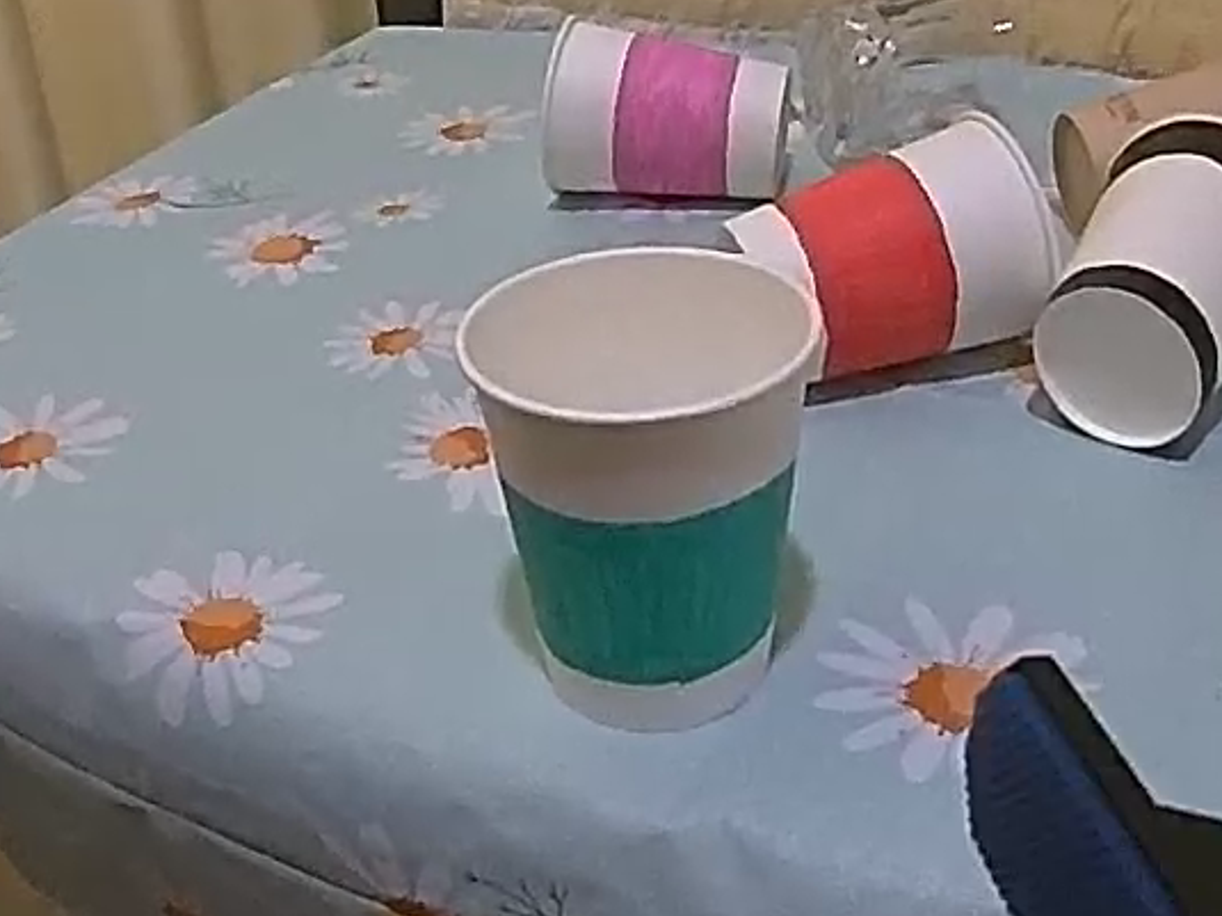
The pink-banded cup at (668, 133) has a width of 7cm.
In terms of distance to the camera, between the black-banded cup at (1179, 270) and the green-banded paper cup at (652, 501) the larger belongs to the black-banded cup.
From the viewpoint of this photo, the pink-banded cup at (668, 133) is 53cm away.
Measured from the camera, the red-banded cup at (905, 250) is 39cm away.
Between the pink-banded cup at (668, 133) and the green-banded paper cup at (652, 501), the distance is 29cm.
